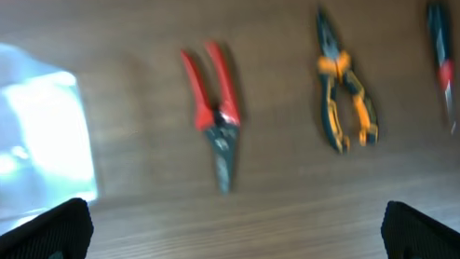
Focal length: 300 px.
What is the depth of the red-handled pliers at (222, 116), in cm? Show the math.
Actual span ~ 4.9 cm
Opposite edges: (196, 122), (239, 113)
Span in the image = sqrt((239 - 196)**2 + (122 - 113)**2) = 44 px
Depth = focal length * actual span / span in the image = 300 * 4.9 / 44 = 33.4 cm
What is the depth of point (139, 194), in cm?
35.3
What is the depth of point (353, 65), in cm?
34.0
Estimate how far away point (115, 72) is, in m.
0.359
